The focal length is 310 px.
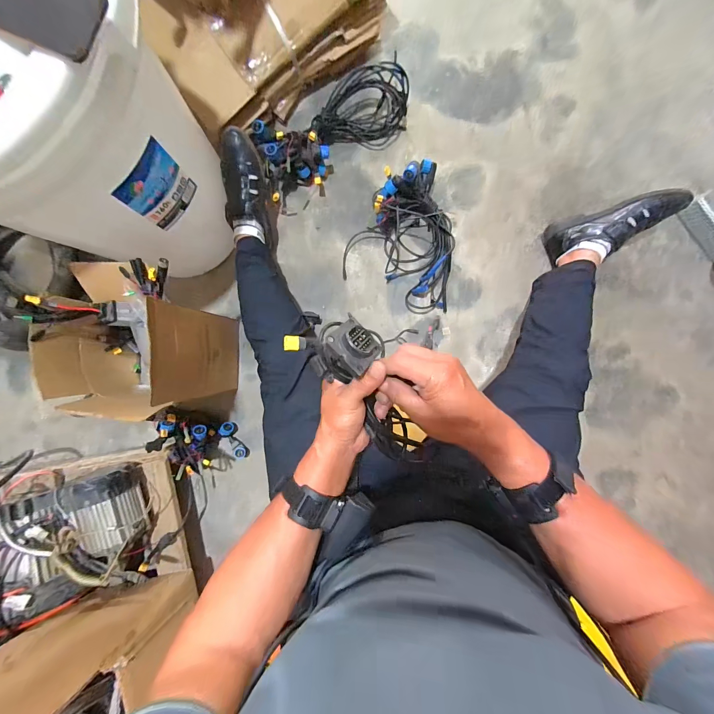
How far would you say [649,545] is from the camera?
10.65 inches

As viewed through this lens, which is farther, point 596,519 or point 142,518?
point 142,518

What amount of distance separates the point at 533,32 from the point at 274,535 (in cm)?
128.0

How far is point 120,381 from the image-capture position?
64.9cm

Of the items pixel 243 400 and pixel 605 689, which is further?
pixel 243 400

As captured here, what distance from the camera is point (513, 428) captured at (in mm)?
302

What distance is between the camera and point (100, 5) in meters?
0.311

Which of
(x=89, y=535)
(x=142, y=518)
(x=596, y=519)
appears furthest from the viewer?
(x=142, y=518)

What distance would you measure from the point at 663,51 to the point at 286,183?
104.4 centimetres

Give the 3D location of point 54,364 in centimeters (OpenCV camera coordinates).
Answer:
(-52.6, 1.3, 53.1)

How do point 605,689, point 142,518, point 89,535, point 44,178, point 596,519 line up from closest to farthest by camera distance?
point 605,689 → point 596,519 → point 44,178 → point 89,535 → point 142,518

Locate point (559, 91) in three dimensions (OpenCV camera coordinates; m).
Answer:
(0.542, -0.712, 0.821)

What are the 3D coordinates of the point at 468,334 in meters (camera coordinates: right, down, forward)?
(0.294, -0.060, 0.805)

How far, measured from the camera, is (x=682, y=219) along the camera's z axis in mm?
755

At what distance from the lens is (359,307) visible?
2.683 feet

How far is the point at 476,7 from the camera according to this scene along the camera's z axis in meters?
0.826

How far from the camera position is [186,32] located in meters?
0.698

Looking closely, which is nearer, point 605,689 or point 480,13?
point 605,689

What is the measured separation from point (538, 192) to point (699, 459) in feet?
2.555

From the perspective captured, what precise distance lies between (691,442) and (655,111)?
81.7cm

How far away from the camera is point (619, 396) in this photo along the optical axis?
0.774m

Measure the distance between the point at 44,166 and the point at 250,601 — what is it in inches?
21.97

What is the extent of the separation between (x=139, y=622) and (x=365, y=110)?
1258 mm
